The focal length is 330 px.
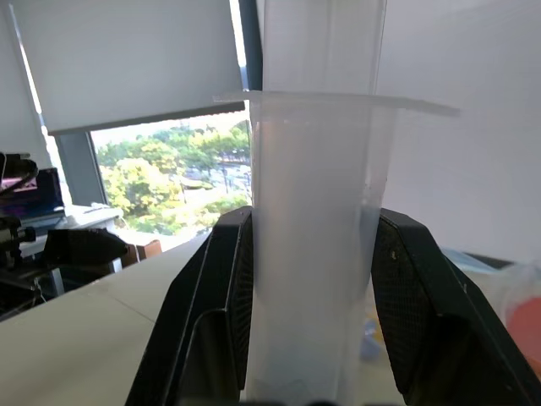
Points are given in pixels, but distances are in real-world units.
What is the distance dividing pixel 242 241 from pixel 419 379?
0.046 metres

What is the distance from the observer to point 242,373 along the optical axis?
0.069 metres

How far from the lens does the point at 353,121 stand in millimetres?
77

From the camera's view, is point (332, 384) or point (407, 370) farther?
point (332, 384)

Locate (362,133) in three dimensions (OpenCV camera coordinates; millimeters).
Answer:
(23, -16, 78)

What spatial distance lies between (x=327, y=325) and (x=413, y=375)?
0.094 ft

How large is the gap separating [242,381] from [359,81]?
7.2 cm

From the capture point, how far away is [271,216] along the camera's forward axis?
0.086 meters

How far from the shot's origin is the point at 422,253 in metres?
0.068

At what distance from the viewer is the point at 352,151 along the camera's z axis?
0.078 metres

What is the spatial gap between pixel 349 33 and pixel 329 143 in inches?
1.01

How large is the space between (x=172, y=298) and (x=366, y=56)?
0.068 metres

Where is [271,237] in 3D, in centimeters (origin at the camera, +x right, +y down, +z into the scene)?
(0.2, 0.9, 8.7)

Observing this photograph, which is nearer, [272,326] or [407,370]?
[407,370]

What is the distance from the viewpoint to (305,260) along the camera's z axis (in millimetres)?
85

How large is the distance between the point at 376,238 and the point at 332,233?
0.013 meters

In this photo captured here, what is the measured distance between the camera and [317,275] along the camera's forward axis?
86 mm

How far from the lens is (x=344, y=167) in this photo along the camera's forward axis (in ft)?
0.259

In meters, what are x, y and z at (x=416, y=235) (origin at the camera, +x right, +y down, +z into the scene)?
(0.033, 0.007, 0.073)

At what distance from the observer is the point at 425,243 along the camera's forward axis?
0.070 meters
